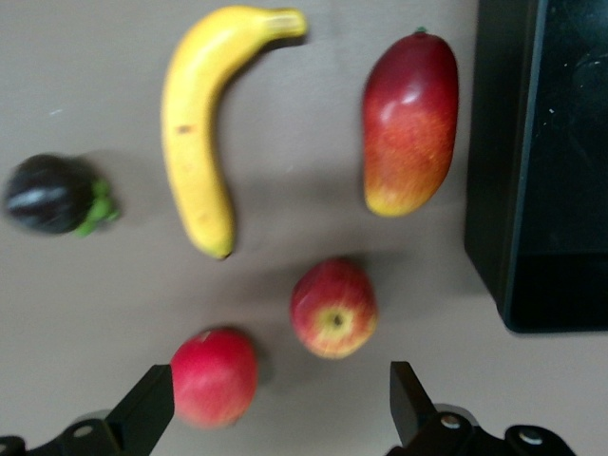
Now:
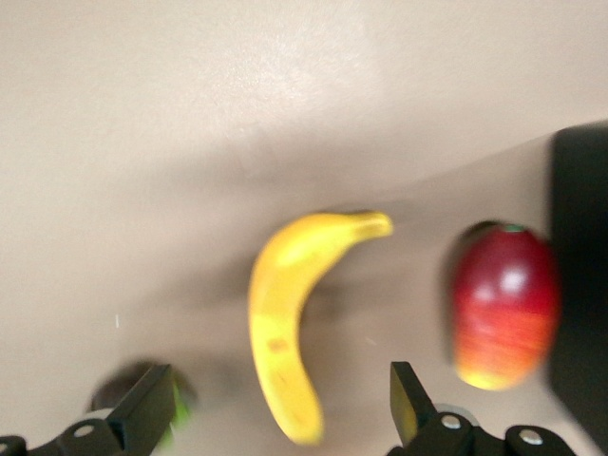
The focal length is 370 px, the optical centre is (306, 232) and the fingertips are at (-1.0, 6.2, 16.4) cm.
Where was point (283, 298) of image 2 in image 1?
[193, 80]
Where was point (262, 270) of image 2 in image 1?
[177, 57]
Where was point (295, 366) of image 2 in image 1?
[203, 159]
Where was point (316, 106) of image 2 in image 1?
out of view
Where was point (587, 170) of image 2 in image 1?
out of view
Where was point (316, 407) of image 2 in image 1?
[225, 209]
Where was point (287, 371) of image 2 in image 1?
[193, 162]
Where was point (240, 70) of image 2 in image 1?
out of view
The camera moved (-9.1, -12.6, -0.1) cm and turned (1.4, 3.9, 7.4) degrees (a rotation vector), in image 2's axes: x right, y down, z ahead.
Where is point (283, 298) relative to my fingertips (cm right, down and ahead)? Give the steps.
Same point in image 1: (193, 80)
Lens distortion: small
Without the rotation = (193, 80) rotated by (-1.4, -3.9, -7.4) degrees = (148, 104)
Disparity in y = 104 - 298 = -194 px
Pixels from centre = 104 - 232 = -128 px
Depth = (focal length * move down - pixels from centre * move ahead) / disparity = (370 * (-12.6) - (-128) * (-0.1)) / (-194) = (-4662 - 12.8) / (-194) = -4674.8 / (-194) = 24.1 cm
Right of the camera = (x - centre x) * depth / focal length = (283 - 306) * 24.1 / 370 = -1.5 cm
Down from the camera = (y - centre y) * depth / focal length = (298 - 232) * 24.1 / 370 = 4.3 cm
From the fingertips = (right, down, depth) - fingertips = (-1.5, 4.3, 24.1) - (-1.0, 6.2, 16.4) = (-0.5, -1.9, 7.7) cm
Would closing now pinch that exact spot? no
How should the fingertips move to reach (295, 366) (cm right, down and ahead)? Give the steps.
Same point in image 1: (203, 159)
Lens distortion: small
Without the rotation = (203, 159) rotated by (-1.4, -3.9, -7.4) degrees = (168, 183)
Disparity in y = 183 - 366 = -183 px
Pixels from centre = 183 - 232 = -49 px
Depth = (focal length * move down - pixels from centre * move ahead) / disparity = (370 * (-12.6) - (-49) * (-0.1)) / (-183) = (-4662 - 4.9) / (-183) = -4666.9 / (-183) = 25.5 cm
Right of the camera = (x - centre x) * depth / focal length = (295 - 306) * 25.5 / 370 = -0.8 cm
Down from the camera = (y - centre y) * depth / focal length = (366 - 232) * 25.5 / 370 = 9.2 cm
From the fingertips = (right, down, depth) - fingertips = (-0.8, 9.2, 25.5) - (-1.0, 6.2, 16.4) = (0.2, 3.0, 9.1) cm
Would closing now pinch that exact spot? no
